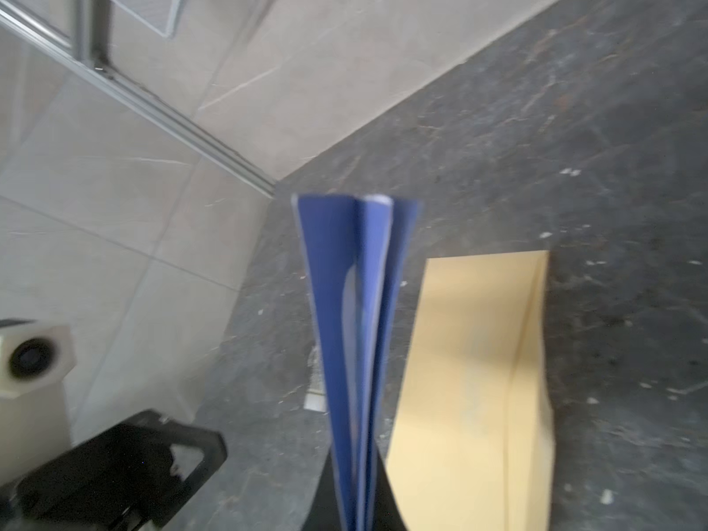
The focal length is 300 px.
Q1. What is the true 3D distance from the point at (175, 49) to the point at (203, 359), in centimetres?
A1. 59.3 centimetres.

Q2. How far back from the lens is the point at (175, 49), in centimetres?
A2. 53.9 centimetres.

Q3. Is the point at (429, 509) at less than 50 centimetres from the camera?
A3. Yes.

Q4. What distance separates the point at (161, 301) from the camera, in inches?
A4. 25.9 inches.

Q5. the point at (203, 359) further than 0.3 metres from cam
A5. Yes.

